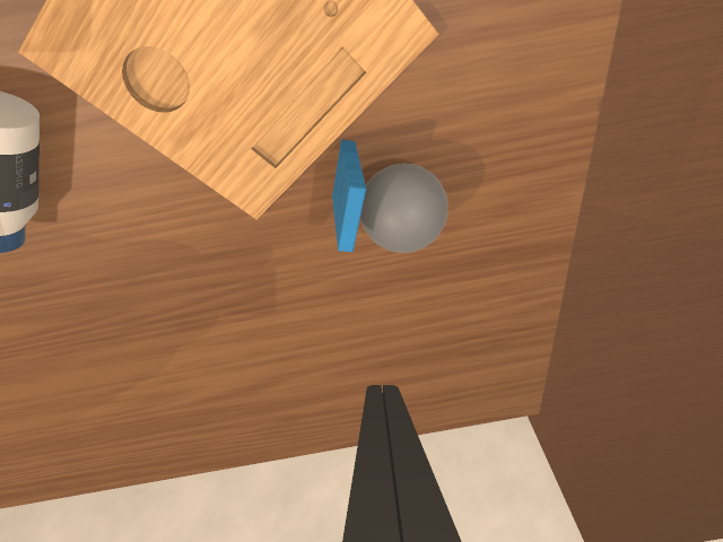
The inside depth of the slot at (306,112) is 0.5 cm.
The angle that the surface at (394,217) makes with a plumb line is 61°.
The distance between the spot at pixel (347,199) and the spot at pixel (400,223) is 4.0 cm.
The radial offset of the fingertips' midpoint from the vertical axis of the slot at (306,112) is 4.4 cm.
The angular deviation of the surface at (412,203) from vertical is 53°.
